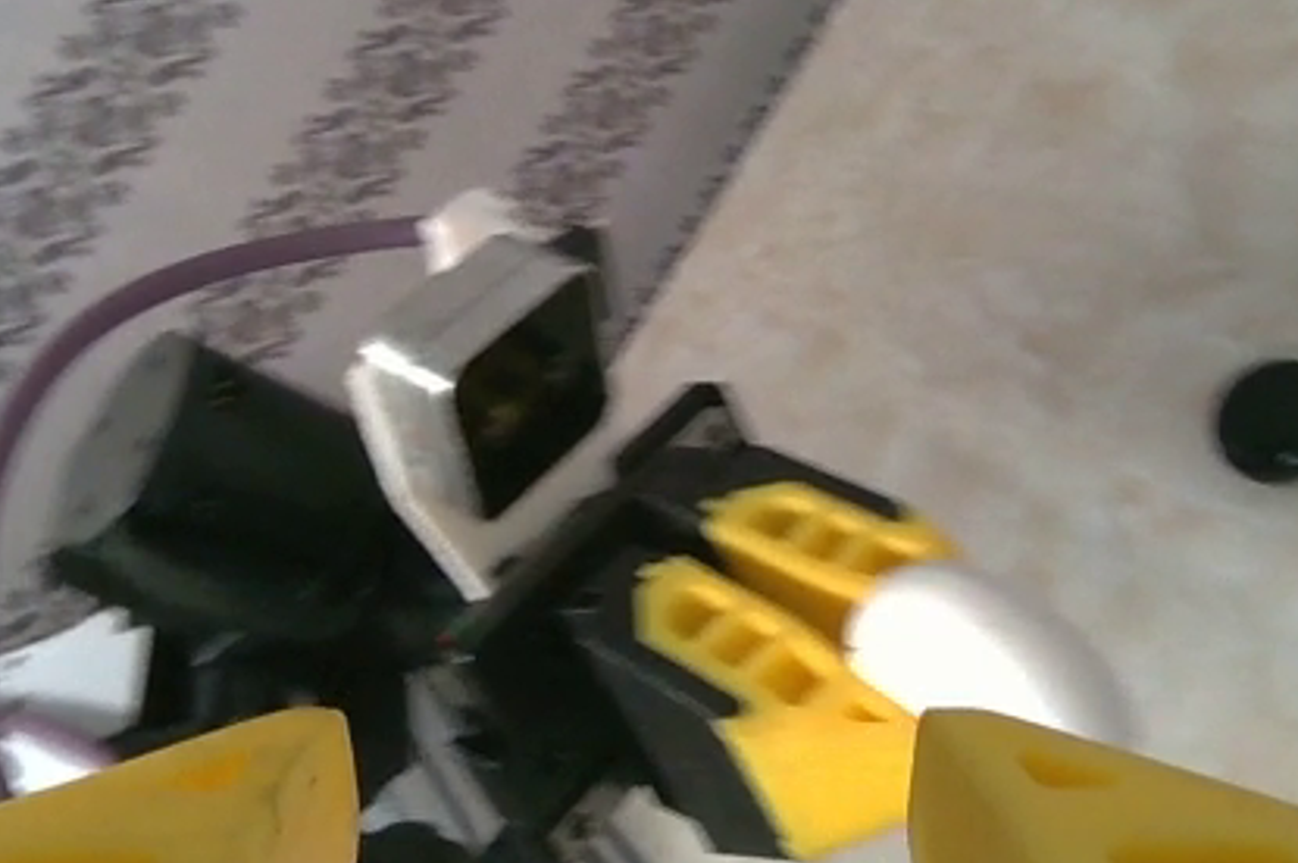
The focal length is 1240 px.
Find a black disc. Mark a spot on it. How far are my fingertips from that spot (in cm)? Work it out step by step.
Where the fingertips would meet: at (634, 768), depth ≈ 9.3 cm
Black disc: at (1280, 420), depth ≈ 45.3 cm
Ahead = object depth − fingertip depth = 45.3 − 9.3 = 36.0 cm
Right of the fingertips ≈ 24.2 cm
Down from the fingertips ≈ 0.8 cm
Distance = √(ahead² + right² + down²) = √(36.0² + 24.2² + 0.8²) = 43.4 cm
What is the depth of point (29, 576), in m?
0.690
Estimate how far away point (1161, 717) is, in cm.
45.1
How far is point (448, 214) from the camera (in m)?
0.268
